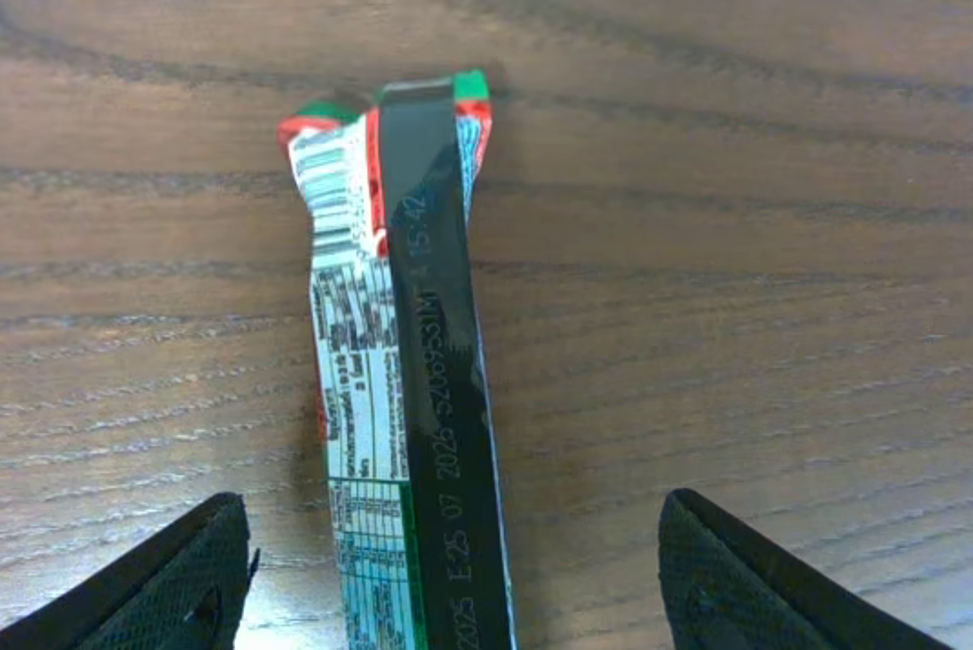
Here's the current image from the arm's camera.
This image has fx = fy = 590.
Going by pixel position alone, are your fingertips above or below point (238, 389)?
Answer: below
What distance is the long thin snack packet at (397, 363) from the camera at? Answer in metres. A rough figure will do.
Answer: 0.09 metres
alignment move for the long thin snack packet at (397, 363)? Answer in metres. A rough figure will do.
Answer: 0.01 metres left; 0.03 metres up
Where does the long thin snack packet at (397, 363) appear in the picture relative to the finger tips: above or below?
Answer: above
